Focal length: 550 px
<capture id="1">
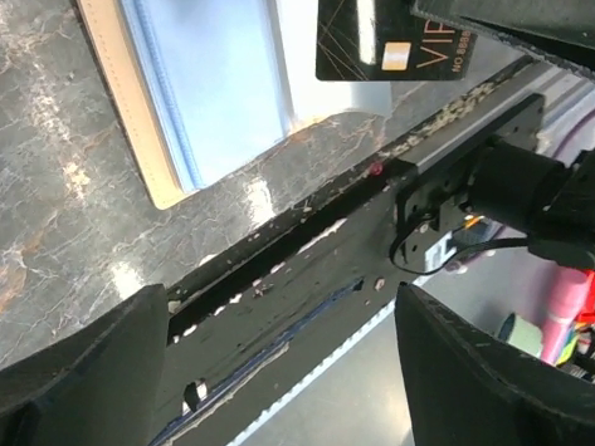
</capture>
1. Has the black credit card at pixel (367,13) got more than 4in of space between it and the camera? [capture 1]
yes
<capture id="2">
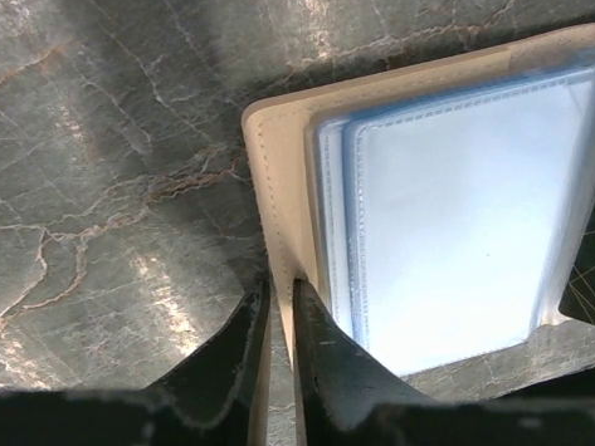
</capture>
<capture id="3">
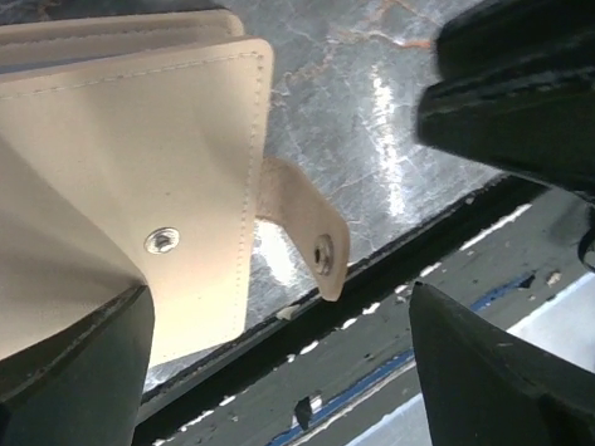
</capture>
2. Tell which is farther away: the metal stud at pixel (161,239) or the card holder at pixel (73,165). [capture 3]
the metal stud
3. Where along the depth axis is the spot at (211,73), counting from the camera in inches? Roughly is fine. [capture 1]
9in
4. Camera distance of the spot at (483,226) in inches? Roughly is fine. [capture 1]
20in
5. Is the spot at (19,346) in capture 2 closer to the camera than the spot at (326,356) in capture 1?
yes
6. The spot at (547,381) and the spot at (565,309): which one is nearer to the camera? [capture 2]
the spot at (565,309)
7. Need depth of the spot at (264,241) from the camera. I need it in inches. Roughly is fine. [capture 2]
5in
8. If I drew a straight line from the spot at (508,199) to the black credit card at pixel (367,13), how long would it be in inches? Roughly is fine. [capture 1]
11in
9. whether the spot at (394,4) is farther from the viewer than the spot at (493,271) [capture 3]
no
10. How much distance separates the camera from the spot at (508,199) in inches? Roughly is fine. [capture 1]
17in
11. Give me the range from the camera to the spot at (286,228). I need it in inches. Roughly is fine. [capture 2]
5in
